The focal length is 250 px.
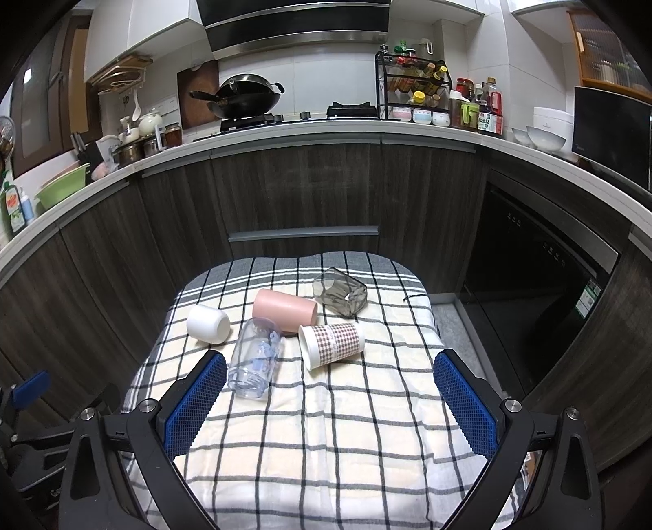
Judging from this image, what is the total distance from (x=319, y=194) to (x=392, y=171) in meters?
0.27

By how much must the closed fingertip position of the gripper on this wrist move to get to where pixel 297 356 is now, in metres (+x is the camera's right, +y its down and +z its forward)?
(-0.055, 0.093, 0.282)

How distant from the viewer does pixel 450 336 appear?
1.02 meters

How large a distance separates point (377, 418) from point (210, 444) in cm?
24.5

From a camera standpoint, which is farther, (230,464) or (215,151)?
(215,151)

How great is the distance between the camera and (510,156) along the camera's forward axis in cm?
56.5

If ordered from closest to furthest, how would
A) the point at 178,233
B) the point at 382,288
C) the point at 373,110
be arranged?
the point at 382,288 → the point at 373,110 → the point at 178,233

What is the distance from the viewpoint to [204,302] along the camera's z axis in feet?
1.76

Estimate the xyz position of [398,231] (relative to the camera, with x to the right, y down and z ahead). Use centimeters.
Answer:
(26.4, -18.7, 92.6)

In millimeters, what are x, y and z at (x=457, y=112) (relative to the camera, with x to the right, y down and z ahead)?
(566, -746, 823)

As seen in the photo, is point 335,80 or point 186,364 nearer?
point 186,364

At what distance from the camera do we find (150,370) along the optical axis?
373mm

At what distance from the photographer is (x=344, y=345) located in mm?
374

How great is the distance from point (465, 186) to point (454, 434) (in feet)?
2.75

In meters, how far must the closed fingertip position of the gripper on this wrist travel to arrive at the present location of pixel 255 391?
0.26

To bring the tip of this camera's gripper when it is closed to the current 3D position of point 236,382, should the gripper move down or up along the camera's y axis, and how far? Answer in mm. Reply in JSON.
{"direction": "down", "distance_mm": 106}

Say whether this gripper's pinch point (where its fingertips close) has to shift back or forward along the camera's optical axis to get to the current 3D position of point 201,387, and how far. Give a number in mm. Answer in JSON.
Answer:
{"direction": "back", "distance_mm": 45}

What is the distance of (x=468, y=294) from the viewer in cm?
96.8

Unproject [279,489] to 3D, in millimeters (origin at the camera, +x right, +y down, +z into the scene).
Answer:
(-63, 263, 231)

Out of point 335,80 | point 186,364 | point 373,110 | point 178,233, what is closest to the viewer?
point 186,364

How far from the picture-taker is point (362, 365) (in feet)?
1.29

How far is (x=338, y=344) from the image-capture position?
0.37 metres

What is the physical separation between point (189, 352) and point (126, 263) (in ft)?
2.16

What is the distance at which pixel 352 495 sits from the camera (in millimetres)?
223

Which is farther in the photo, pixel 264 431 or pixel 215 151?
pixel 215 151

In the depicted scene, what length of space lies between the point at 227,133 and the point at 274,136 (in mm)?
164

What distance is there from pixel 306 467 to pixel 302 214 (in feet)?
2.62
